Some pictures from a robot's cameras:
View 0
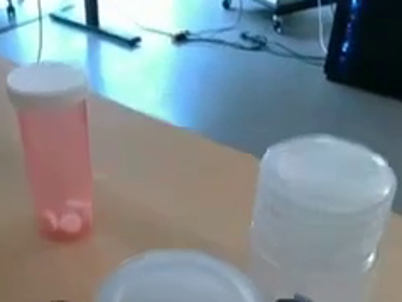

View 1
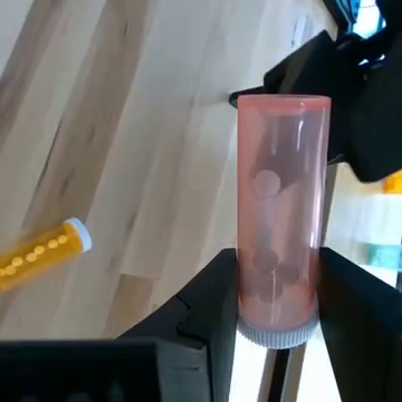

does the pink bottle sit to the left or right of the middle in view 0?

left

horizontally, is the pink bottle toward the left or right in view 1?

right

